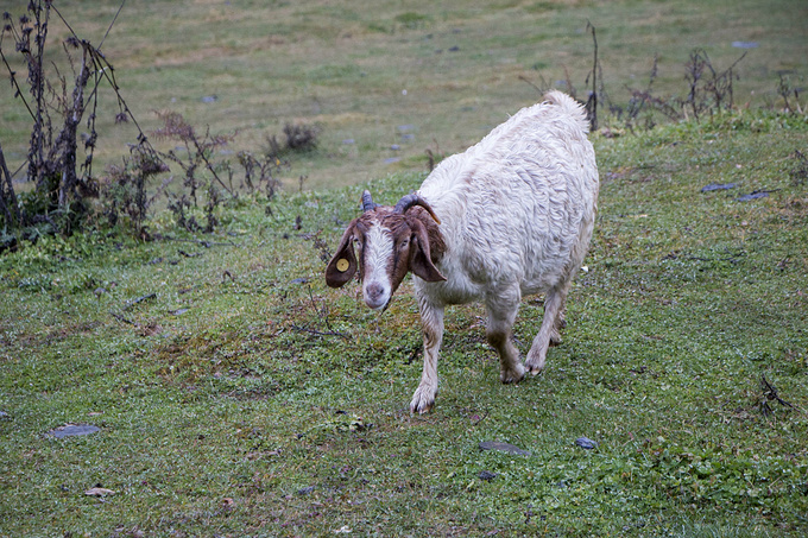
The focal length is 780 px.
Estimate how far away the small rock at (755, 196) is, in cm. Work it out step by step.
Edges: (736, 199), (770, 192)
True span ~ 41.0 cm
Span in pixels = sqrt((770 - 736)**2 + (199 - 192)**2) = 35 px
Distance = focal length * true span / span in pixels = 780 * 41.0 / 35 = 913.7 cm
